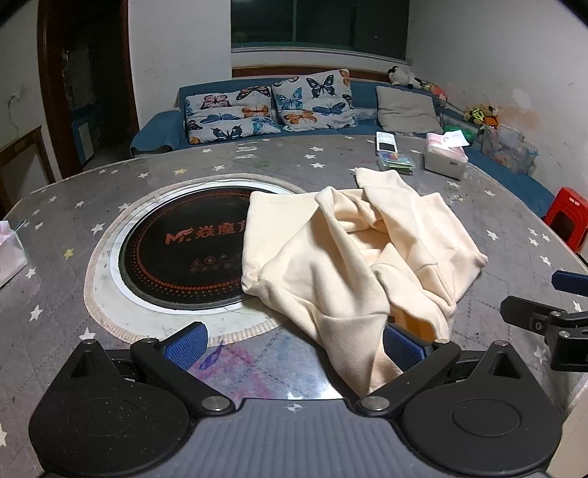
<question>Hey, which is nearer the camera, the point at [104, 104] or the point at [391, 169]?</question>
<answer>point at [391, 169]</answer>
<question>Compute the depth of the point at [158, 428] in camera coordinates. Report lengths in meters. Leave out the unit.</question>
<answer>0.045</answer>
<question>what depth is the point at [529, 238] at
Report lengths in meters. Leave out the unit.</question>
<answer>0.332</answer>
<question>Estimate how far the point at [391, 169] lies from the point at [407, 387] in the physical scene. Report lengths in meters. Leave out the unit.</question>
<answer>0.467</answer>
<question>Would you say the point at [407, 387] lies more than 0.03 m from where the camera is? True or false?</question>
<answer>True.</answer>
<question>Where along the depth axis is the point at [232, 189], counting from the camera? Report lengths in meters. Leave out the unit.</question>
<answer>0.404</answer>
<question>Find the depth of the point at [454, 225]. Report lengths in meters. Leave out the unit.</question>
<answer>0.321</answer>
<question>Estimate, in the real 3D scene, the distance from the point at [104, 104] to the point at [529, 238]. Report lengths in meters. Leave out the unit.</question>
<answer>3.991</answer>
